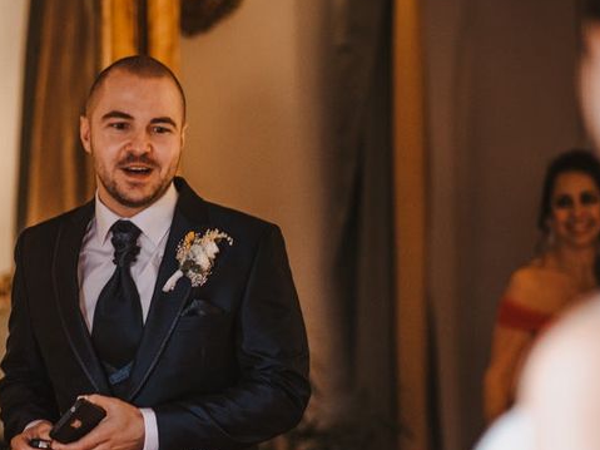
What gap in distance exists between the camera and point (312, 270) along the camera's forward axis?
4.36 m

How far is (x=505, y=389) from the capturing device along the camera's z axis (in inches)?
147

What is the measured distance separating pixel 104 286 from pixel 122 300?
6 centimetres

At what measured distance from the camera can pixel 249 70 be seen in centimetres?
436

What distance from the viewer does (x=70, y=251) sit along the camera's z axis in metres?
2.62

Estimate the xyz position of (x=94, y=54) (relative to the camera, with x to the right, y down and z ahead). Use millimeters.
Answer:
(-694, -575, 4167)

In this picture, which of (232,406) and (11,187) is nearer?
(232,406)

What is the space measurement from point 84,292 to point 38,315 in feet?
0.37

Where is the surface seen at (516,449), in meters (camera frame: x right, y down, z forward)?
(0.18, 0.18, 1.01)

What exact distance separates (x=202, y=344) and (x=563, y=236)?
5.28 feet

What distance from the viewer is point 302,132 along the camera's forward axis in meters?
4.36

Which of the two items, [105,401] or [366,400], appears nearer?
[105,401]

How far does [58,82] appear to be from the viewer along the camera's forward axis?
13.6 ft

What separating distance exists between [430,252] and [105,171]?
1.95m

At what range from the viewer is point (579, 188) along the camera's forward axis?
3737 mm

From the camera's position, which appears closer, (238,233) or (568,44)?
(238,233)

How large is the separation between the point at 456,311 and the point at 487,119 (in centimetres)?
70

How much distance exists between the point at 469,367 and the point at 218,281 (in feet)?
6.77

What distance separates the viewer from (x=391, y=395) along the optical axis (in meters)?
4.24

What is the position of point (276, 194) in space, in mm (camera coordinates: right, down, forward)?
(-85, -107, 4376)

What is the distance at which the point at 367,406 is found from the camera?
4.25 m
